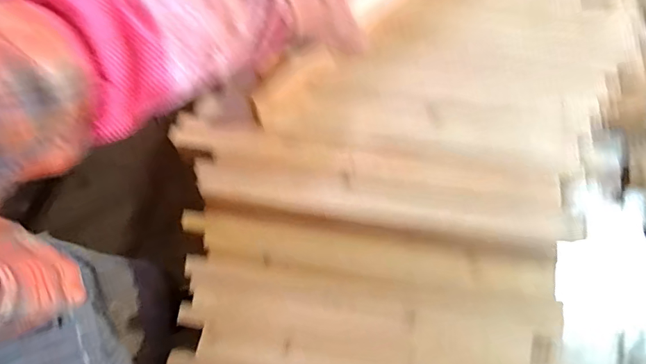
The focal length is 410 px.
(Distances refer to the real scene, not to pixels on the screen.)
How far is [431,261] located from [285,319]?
196mm

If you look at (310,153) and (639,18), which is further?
(639,18)

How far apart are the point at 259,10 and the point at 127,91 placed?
149 mm

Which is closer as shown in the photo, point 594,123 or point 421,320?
point 421,320

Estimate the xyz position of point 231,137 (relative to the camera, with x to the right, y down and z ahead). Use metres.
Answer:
(-0.112, -0.055, 0.502)

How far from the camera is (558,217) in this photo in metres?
0.50

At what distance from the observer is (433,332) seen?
1.651 ft

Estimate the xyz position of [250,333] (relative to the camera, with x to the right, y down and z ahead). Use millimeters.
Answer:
(-87, 181, 491)

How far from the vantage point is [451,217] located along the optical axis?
1.608 ft

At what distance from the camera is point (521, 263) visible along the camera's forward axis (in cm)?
49.8

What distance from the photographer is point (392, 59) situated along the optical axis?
53.0 centimetres

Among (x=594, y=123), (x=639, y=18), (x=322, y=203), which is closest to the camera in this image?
(x=322, y=203)

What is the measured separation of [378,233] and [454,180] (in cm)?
11.9

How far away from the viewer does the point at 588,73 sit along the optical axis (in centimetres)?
57.5

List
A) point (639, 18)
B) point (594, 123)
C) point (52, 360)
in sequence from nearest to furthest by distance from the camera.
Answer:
point (52, 360)
point (594, 123)
point (639, 18)

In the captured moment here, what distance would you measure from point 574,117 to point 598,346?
1.088 ft

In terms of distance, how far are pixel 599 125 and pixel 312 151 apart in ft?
1.30

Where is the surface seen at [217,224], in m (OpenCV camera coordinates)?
(-0.136, 0.054, 0.529)

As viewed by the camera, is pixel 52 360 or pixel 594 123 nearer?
pixel 52 360

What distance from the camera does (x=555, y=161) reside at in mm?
525

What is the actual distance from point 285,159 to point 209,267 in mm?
166

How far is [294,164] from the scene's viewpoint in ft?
1.64

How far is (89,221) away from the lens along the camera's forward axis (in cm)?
119.0
